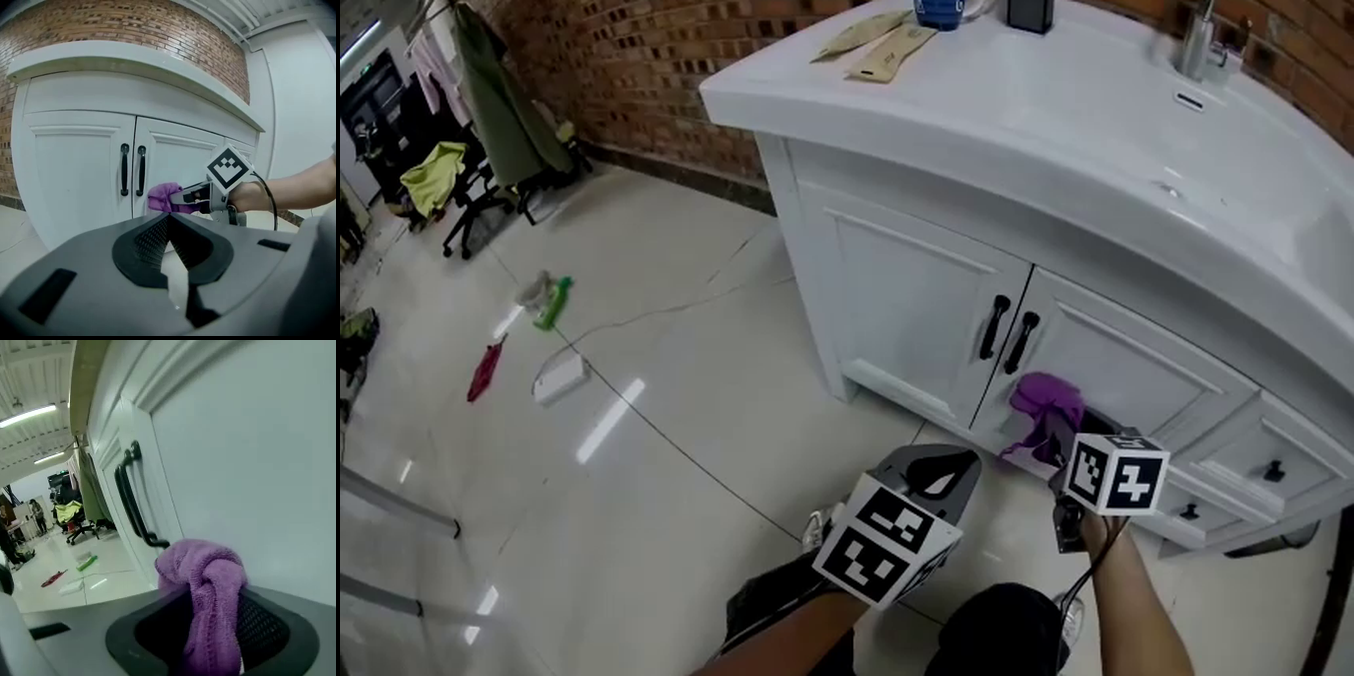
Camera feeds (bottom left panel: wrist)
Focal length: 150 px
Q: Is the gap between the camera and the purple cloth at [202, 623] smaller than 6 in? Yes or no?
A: yes
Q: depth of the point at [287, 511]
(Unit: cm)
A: 4.8 cm
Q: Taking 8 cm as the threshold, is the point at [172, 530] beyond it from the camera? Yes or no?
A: yes
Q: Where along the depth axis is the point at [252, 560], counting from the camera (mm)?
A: 73 mm
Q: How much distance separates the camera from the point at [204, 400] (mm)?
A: 65 mm
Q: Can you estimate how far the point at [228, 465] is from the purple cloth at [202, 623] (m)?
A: 0.101 m
